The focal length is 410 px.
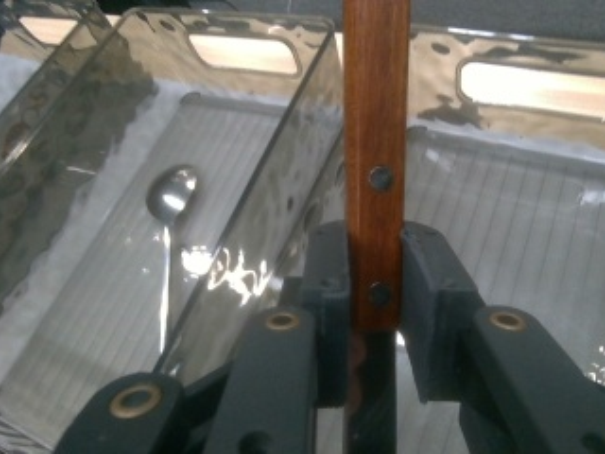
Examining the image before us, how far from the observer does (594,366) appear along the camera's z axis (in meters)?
0.179

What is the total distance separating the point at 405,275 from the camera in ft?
0.272

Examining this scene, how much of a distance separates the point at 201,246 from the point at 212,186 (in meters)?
0.046

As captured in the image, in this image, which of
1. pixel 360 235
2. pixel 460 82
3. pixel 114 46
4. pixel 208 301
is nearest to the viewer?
pixel 360 235

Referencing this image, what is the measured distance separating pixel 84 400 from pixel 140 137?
7.17 inches

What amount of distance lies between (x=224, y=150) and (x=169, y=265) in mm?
92

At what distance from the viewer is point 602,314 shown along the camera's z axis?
188mm

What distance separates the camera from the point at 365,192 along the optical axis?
0.260ft

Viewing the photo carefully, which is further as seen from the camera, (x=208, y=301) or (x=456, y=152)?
(x=456, y=152)

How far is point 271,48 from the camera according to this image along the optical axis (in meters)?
0.266

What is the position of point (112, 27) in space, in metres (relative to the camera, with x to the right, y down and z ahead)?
(-0.138, -0.146, 0.311)

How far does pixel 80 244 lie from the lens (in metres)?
0.292

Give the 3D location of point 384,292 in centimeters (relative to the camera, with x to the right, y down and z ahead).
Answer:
(1.7, 1.4, 8.5)

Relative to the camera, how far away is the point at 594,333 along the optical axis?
0.608 feet

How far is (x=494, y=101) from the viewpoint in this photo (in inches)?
8.71

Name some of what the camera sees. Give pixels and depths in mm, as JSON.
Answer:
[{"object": "riveted handle", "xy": [375, 142], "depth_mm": 78}]

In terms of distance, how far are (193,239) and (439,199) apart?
15.8 cm

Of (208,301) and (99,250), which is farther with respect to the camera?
(99,250)
